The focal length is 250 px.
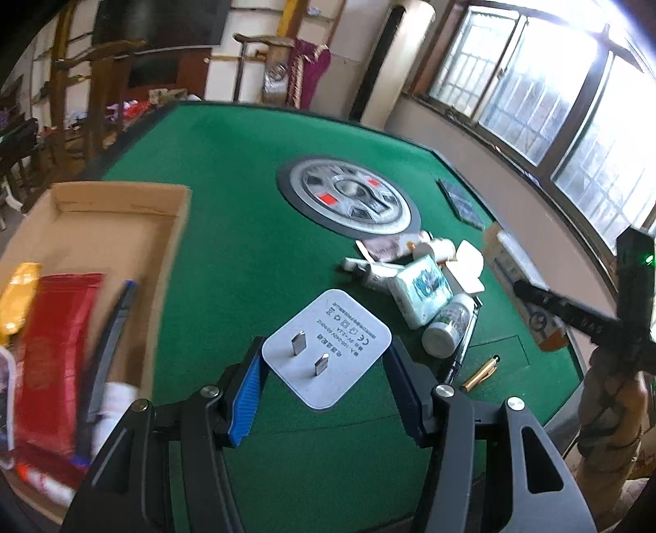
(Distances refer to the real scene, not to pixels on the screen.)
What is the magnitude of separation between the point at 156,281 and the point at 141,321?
40mm

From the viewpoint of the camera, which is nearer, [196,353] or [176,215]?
[196,353]

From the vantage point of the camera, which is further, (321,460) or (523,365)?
(523,365)

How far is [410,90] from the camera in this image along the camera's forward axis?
1.645 metres

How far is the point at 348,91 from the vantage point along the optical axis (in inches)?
73.56

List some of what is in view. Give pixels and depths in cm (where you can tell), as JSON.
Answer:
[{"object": "dark pen", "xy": [111, 336]}, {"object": "yellow packet", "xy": [19, 295]}, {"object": "white bottle", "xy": [445, 328], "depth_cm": 19.8}, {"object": "white plug adapter", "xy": [328, 349], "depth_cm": 10.3}, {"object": "gold pen", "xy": [480, 371], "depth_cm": 21.0}, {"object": "cardboard box", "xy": [123, 230], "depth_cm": 19.6}]

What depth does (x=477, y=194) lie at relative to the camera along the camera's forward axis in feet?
1.931

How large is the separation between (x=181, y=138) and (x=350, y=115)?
185.3cm

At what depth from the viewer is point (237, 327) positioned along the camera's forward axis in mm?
185

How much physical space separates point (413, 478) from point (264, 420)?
12.3 cm

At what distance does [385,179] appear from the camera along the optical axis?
0.439m

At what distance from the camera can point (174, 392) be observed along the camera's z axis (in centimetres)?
13.6

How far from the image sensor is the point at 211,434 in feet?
0.184

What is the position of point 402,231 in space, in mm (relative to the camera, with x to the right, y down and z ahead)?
(105, -63, 336)

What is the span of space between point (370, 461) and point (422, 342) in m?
0.117

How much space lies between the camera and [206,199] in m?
0.268

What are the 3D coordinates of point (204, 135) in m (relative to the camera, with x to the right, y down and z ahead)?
(-0.230, -0.266, 0.383)
